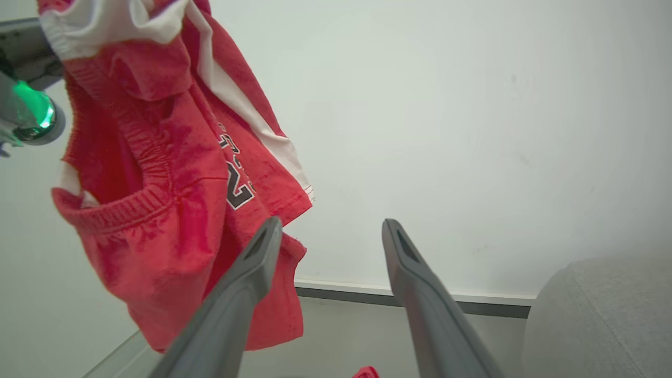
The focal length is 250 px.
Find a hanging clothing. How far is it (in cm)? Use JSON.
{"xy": [157, 184], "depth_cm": 14.1}
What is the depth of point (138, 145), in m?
0.139
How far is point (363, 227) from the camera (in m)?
0.726
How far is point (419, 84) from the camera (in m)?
0.542
